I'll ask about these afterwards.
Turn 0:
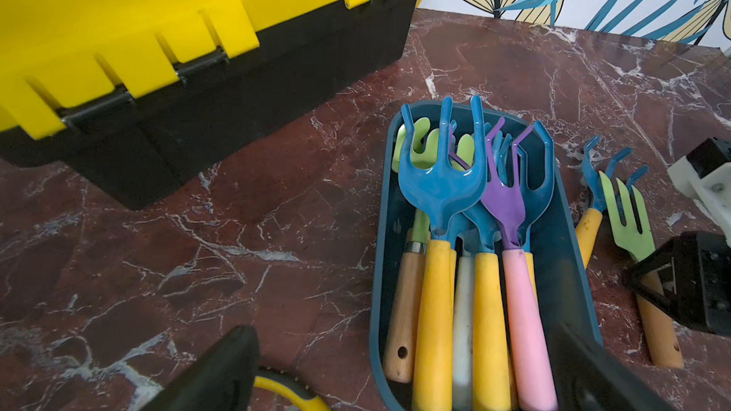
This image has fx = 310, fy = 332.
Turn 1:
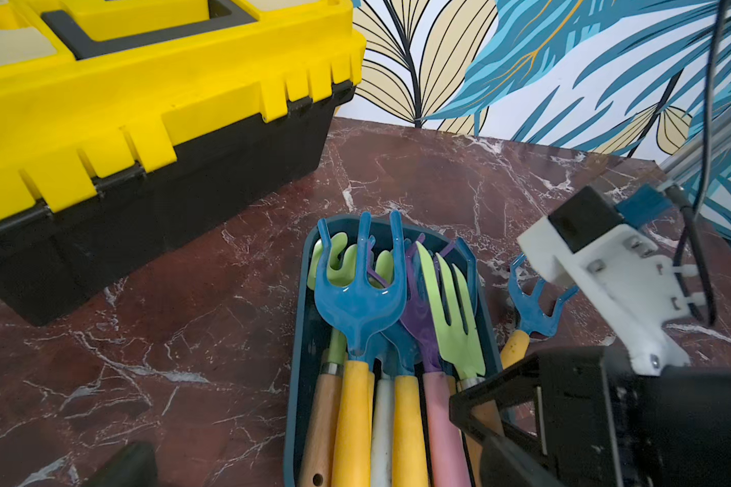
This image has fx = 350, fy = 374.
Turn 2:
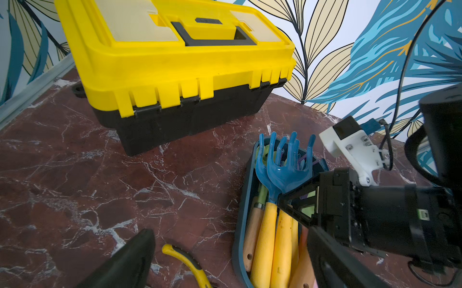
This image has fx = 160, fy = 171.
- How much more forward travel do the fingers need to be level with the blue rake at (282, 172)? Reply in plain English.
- The fingertips would come level with the blue rake at (282, 172) after a forward move of 15.5cm.
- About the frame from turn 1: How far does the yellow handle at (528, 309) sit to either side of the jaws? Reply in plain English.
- Measured sideways from the fingers, the position of the yellow handle at (528, 309) is 23.0cm right.
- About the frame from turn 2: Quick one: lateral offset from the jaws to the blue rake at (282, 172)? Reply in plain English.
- The arm's lateral step to align the jaws with the blue rake at (282, 172) is 8.4cm right.
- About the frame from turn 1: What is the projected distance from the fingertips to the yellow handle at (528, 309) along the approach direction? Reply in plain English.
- Along where the gripper points, the separation between its tips and the yellow handle at (528, 309) is 25.0cm.
